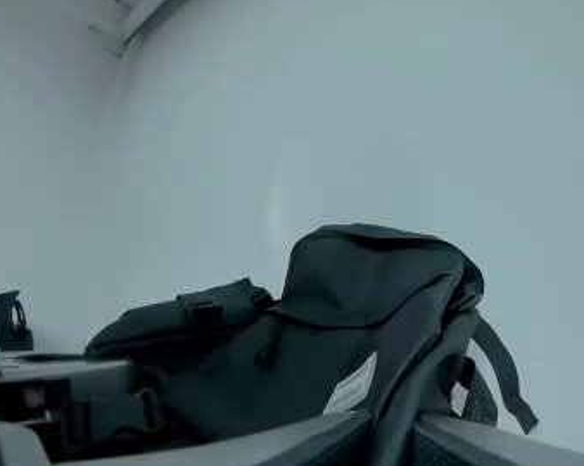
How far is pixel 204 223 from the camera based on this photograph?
0.745m

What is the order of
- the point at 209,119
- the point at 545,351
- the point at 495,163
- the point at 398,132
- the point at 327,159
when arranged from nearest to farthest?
1. the point at 545,351
2. the point at 495,163
3. the point at 398,132
4. the point at 327,159
5. the point at 209,119

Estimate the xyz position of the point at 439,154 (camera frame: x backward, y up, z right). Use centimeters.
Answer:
(-40.6, 14.9, 24.3)

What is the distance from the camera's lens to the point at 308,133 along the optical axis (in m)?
0.584

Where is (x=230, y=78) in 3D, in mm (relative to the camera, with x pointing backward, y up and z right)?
(-808, 466, -207)

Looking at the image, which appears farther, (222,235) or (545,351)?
(222,235)

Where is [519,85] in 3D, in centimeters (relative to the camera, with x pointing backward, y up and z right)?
(-33.7, 29.9, 37.0)

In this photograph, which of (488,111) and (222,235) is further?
(222,235)

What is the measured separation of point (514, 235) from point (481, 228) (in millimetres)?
55

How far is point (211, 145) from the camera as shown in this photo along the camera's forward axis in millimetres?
786

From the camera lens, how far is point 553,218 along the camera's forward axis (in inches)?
10.75

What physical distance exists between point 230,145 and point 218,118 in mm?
131

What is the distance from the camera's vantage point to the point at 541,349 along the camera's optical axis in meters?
0.245

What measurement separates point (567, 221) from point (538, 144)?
0.471 ft

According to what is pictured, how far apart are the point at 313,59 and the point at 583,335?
2.664 feet

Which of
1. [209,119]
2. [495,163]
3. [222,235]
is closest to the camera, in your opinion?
[495,163]

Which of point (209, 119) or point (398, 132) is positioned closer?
point (398, 132)

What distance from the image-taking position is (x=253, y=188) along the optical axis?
65.4cm

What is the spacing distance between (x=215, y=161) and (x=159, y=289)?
1.396ft

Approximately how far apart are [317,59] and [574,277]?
717 millimetres

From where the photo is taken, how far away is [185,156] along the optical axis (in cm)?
85.9

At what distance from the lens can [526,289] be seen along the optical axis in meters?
0.282

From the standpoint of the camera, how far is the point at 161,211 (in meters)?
0.895
